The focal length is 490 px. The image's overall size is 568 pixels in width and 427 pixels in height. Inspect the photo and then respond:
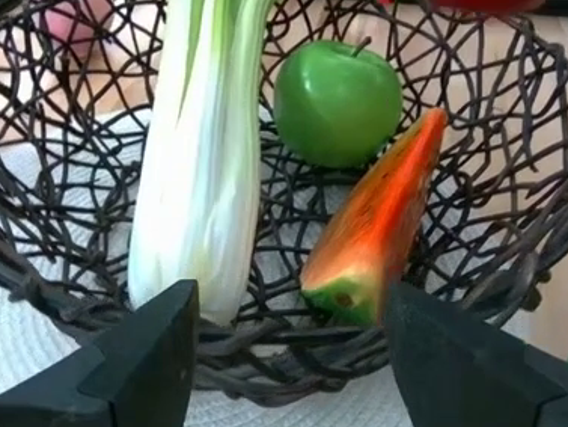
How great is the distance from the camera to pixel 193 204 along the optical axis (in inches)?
7.78

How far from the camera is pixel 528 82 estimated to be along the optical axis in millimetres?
265

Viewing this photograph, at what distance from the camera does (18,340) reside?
0.23 m

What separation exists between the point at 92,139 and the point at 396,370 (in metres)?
0.27

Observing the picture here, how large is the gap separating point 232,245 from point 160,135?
61 millimetres

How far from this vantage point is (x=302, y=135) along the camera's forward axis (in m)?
0.30

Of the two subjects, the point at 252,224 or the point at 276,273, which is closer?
the point at 252,224

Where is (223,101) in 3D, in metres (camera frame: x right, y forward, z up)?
(-0.029, 0.231, 0.053)

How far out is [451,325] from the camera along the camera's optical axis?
83 millimetres

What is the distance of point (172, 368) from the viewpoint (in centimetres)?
8.0

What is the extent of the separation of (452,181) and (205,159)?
7.17 inches

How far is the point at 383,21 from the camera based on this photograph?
0.54 m

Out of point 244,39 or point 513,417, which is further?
point 244,39

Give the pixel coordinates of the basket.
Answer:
(35, 279)

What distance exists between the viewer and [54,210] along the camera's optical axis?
0.27 meters

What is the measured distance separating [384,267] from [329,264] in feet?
0.07

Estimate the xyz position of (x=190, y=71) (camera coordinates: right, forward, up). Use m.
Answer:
(-0.046, 0.236, 0.069)
